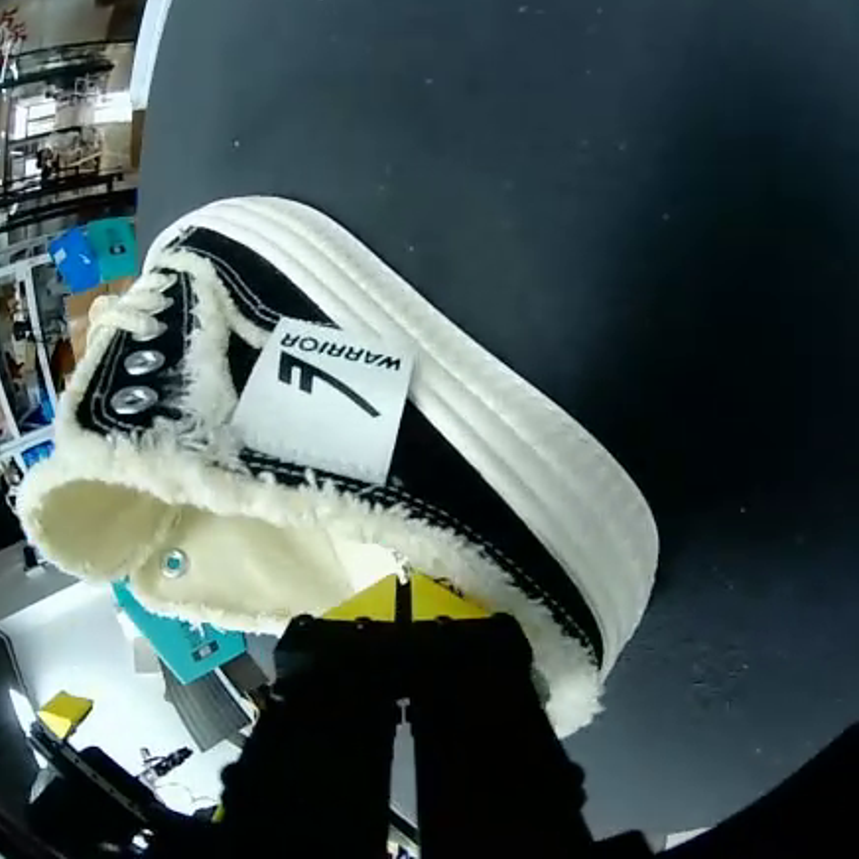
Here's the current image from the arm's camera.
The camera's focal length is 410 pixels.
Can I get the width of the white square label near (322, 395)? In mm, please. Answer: Roughly 34 mm
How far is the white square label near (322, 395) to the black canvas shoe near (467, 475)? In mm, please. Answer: Roughly 35 mm
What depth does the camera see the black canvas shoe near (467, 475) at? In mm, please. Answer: Roughly 84 mm
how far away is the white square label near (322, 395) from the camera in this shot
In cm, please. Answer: Roughly 8.8 cm
